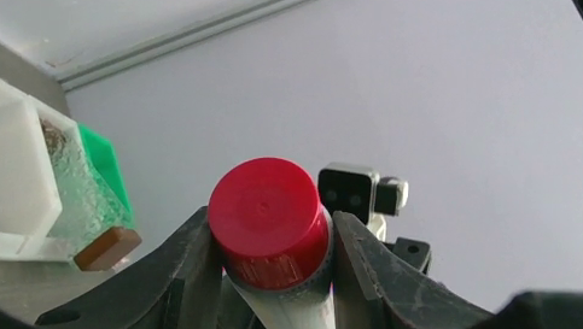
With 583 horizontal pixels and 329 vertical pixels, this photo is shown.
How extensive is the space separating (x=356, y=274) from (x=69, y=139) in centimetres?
66.0

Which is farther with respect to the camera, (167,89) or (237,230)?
(167,89)

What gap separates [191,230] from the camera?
0.12 m

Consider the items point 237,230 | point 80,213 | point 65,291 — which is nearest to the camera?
point 237,230

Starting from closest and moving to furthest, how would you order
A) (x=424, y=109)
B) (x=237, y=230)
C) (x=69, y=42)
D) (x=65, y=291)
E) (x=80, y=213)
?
(x=237, y=230)
(x=80, y=213)
(x=65, y=291)
(x=69, y=42)
(x=424, y=109)

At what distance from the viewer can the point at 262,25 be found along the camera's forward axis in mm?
966

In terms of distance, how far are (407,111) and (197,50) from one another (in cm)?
40.0

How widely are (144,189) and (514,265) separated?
0.64 meters

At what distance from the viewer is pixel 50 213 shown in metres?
0.56

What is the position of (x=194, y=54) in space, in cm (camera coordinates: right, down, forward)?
(-17.9, -20.4, 96.2)

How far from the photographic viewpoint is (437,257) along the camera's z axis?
878 mm

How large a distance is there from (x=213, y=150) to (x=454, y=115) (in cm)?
43.1

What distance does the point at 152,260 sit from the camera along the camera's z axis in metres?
0.10

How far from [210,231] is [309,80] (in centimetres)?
84.1

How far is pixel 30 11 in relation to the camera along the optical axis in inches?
29.40

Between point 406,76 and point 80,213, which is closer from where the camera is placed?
point 80,213

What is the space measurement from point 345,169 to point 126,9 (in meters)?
0.60

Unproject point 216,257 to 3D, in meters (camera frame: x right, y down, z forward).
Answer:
(-0.019, 0.023, 0.130)

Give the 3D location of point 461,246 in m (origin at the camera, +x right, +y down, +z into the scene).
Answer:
(0.285, 0.137, 0.880)

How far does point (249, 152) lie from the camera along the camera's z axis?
925 millimetres

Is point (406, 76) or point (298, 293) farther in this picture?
point (406, 76)

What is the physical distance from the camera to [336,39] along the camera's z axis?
0.96 m

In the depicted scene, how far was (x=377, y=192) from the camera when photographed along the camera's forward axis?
382 mm
